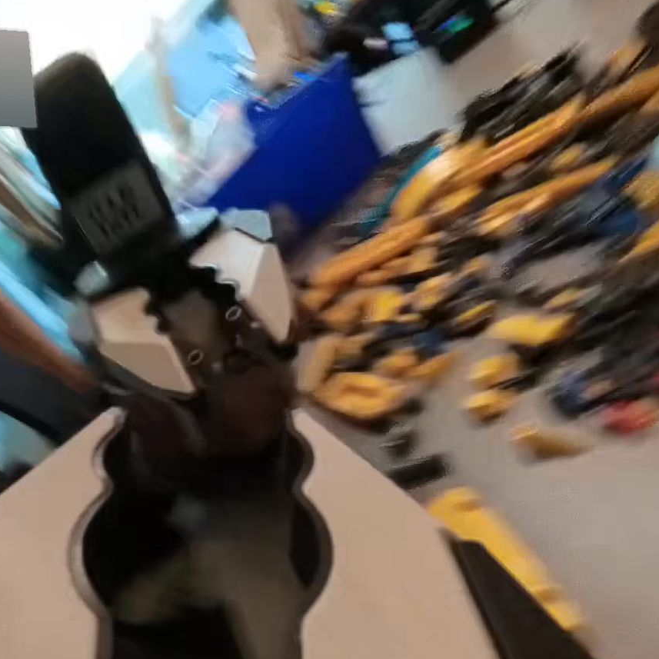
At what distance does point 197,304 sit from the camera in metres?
0.282

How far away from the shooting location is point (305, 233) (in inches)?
26.67

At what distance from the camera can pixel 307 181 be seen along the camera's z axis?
663 mm

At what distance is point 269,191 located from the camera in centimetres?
64.3

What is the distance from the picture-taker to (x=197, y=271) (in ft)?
0.825

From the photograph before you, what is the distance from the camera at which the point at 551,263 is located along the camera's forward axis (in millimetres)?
337

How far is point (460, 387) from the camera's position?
29.6cm

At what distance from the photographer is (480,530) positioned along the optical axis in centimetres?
20.6

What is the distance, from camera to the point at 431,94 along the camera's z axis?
0.804 metres
